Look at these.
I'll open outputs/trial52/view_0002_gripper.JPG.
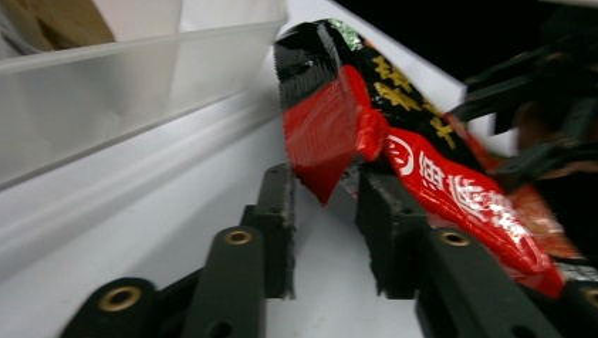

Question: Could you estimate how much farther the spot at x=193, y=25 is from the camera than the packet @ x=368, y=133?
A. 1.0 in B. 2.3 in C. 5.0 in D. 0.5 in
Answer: C

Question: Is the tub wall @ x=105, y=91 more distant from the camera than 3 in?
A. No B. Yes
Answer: B

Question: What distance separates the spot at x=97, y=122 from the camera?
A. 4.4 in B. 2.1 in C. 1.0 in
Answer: A

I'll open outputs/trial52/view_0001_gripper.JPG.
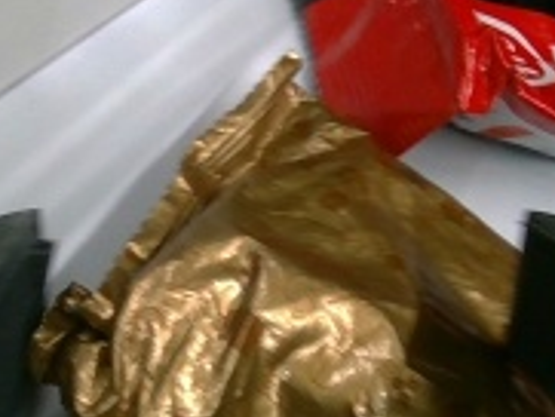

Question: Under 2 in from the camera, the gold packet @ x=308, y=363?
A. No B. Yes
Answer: A

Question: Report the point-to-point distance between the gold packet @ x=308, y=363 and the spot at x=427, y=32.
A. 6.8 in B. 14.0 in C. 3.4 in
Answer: C

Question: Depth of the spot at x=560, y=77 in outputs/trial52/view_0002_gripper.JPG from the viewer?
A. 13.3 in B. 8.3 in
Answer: B

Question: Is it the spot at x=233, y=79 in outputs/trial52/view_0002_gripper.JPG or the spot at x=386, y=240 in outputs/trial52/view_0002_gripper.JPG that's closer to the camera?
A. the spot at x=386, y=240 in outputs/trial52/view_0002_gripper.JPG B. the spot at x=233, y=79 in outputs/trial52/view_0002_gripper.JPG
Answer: A

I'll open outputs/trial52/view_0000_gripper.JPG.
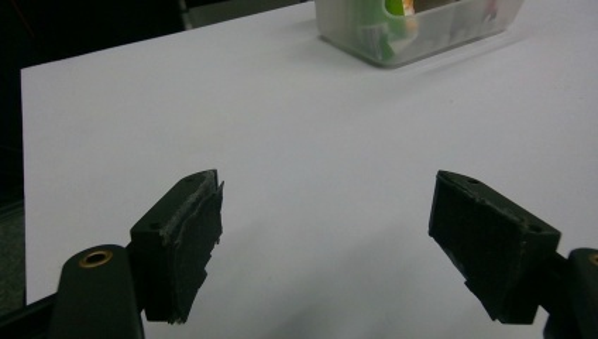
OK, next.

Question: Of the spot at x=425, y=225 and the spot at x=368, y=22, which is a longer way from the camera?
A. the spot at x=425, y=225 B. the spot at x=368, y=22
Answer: B

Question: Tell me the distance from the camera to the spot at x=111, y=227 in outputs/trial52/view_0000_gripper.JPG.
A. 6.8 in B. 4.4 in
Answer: A

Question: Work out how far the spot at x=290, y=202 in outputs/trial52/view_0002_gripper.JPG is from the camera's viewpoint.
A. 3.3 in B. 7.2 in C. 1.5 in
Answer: A

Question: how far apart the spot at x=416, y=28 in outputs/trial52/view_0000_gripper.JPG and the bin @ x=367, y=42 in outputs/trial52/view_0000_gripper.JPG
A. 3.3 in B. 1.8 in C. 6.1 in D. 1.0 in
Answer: B

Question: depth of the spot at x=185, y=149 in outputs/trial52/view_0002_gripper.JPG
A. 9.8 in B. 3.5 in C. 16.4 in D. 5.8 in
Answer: D

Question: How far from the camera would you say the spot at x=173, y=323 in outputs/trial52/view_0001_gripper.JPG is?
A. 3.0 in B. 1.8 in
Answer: A

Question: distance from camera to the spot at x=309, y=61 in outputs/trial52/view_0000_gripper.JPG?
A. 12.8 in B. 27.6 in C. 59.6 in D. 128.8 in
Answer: A

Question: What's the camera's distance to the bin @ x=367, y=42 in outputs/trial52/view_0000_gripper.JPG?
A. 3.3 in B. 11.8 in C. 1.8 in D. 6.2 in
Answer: B

